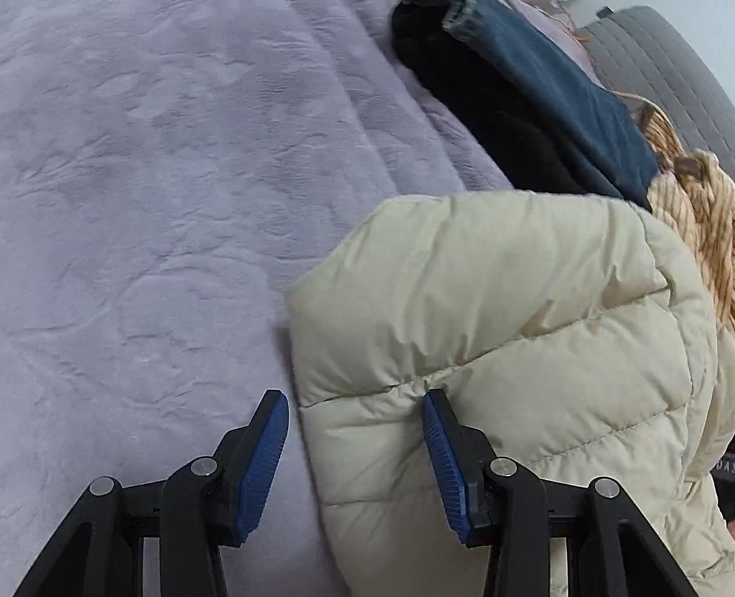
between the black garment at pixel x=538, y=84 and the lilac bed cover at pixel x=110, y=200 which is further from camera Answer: The black garment
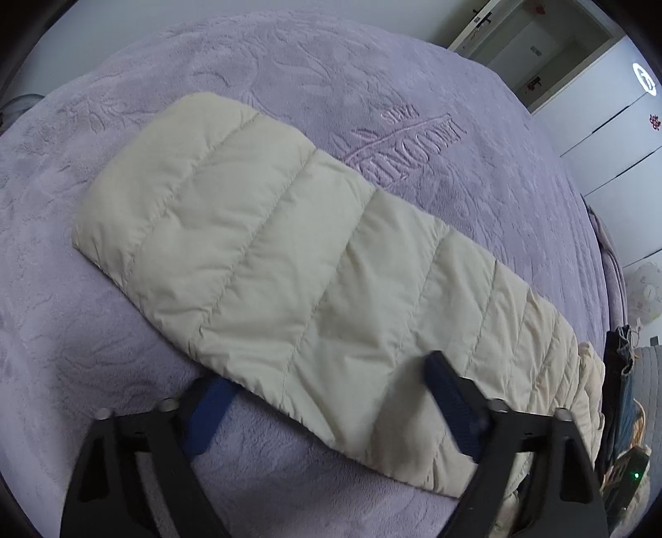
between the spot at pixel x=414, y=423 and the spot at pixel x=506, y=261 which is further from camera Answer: The spot at pixel x=506, y=261
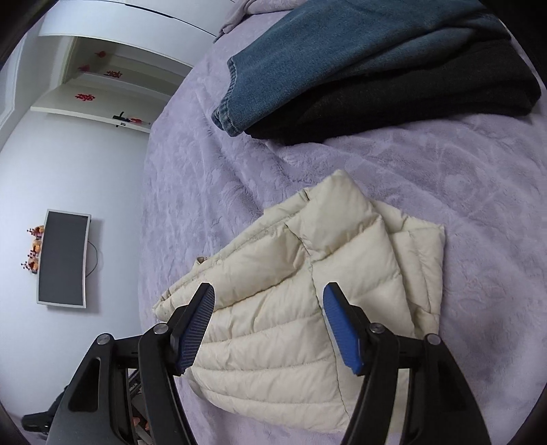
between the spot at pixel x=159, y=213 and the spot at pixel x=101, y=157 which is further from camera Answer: The spot at pixel x=101, y=157
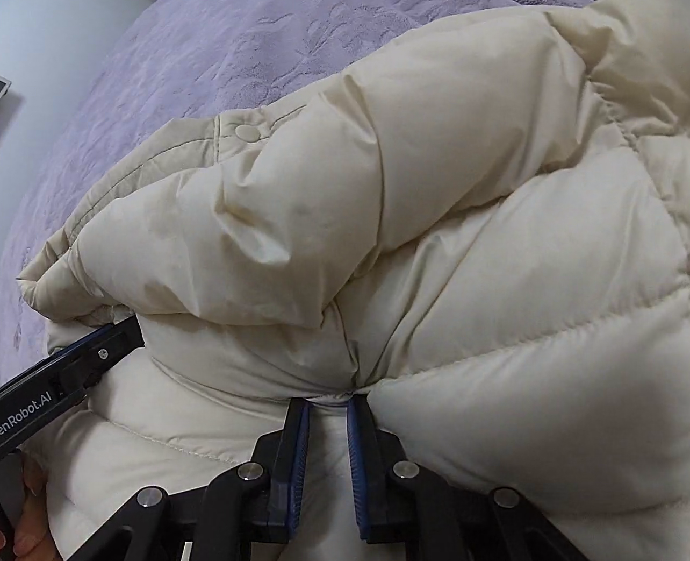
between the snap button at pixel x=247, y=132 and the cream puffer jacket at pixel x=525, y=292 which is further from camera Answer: The snap button
